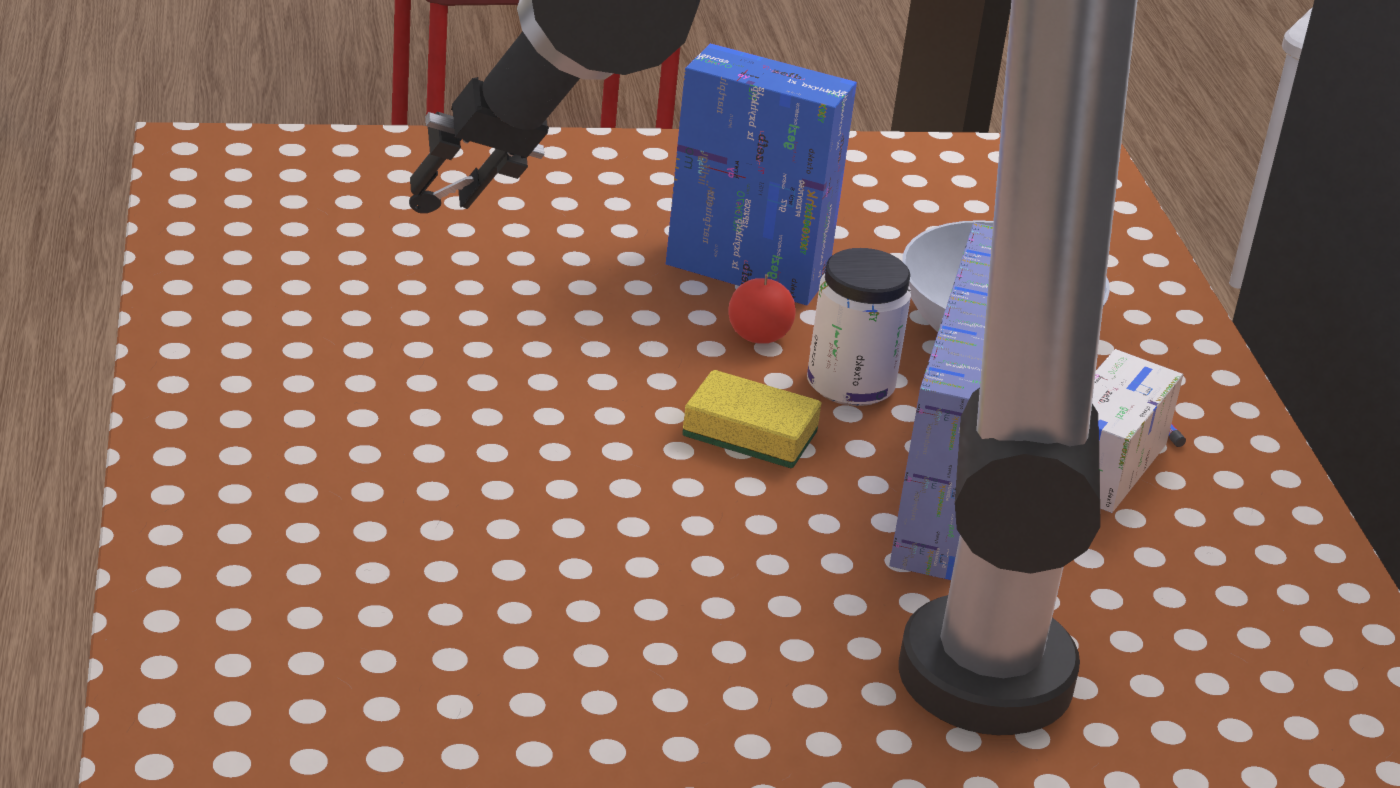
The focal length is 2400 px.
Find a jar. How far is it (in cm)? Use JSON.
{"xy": [859, 326], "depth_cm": 207.6}
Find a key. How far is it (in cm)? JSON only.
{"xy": [433, 199], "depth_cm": 166.4}
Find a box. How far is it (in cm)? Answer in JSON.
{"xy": [940, 420], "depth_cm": 185.2}
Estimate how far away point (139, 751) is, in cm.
167.9
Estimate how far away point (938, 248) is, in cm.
228.4
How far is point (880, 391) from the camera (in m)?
2.12
